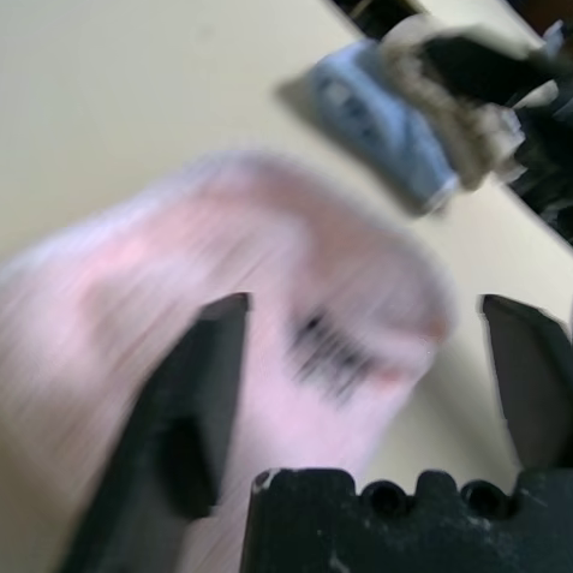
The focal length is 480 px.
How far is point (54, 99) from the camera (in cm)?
25.5
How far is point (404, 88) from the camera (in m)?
0.407
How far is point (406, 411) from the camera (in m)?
0.267
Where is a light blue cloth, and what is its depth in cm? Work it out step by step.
Position in the image: (356, 101)
Edges: (331, 54), (430, 208)
Size in pixels = sqrt((430 - 331)**2 + (208 - 54)**2) = 183 px
Actual size ~ 15.5 cm
Depth = focal length * actual size / size in pixels = 480 * 15.5 / 183 = 40.7 cm
